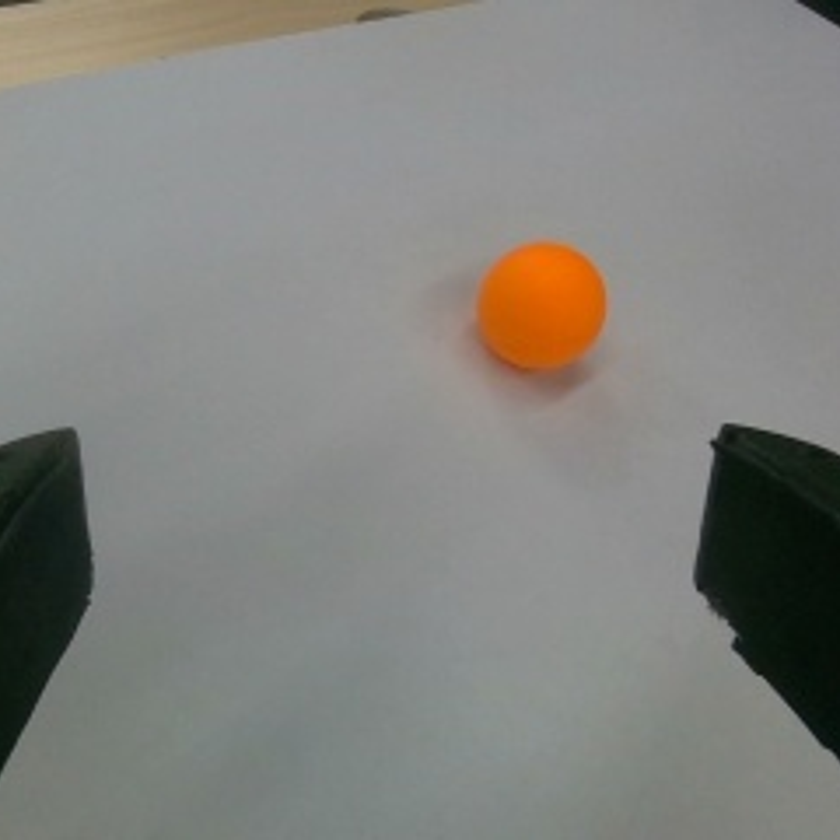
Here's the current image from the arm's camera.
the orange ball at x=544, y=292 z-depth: 8.9 inches
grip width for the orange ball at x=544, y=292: 1.5 inches
